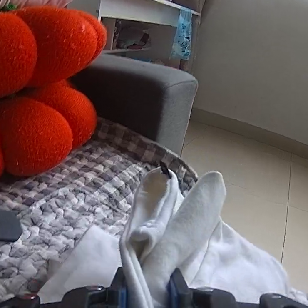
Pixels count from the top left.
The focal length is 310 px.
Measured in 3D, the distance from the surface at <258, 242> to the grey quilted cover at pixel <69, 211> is eighty-five centimetres.
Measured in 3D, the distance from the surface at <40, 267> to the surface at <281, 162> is one hundred seventy-one centimetres.
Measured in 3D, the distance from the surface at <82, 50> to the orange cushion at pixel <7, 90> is twelve centimetres.
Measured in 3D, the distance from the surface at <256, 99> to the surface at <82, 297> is two hundred one centimetres.
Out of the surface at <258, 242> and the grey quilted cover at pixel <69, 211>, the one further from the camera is the surface at <258, 242>.
